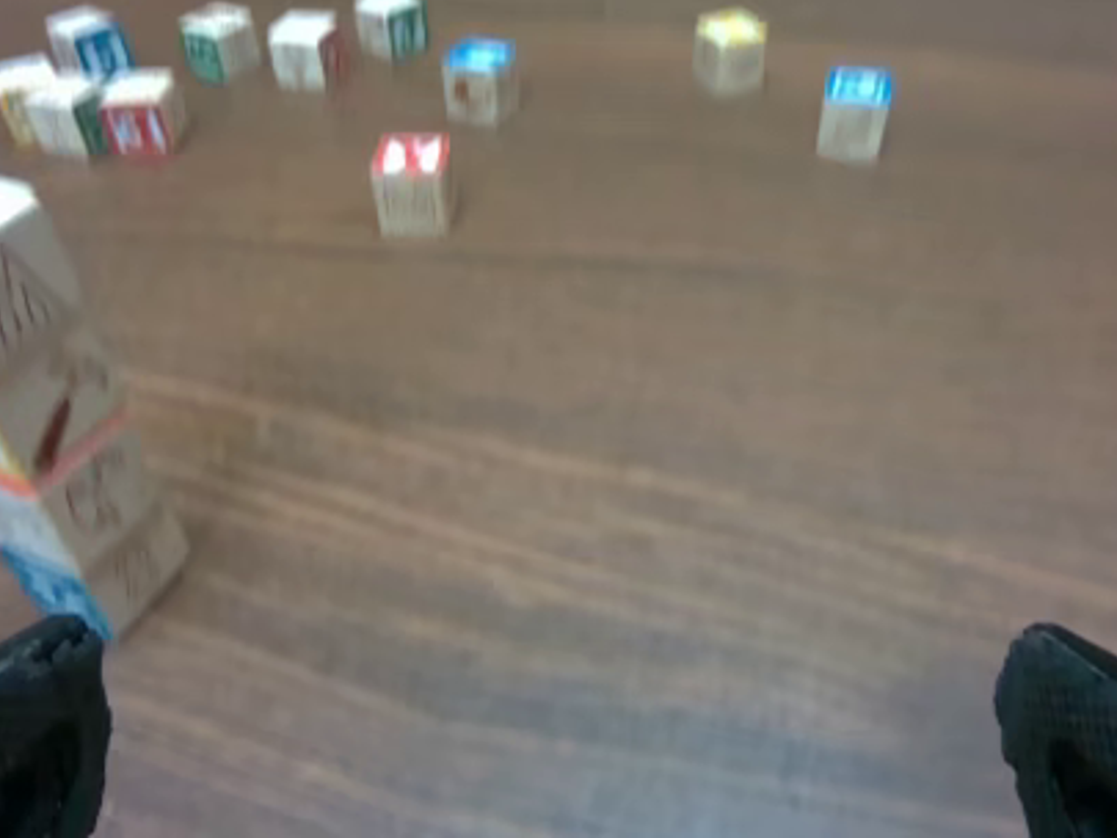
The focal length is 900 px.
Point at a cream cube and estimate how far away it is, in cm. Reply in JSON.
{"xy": [732, 34], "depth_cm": 46.5}
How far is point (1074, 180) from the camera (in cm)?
40.8
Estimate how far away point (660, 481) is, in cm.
27.6
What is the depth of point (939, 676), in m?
0.22
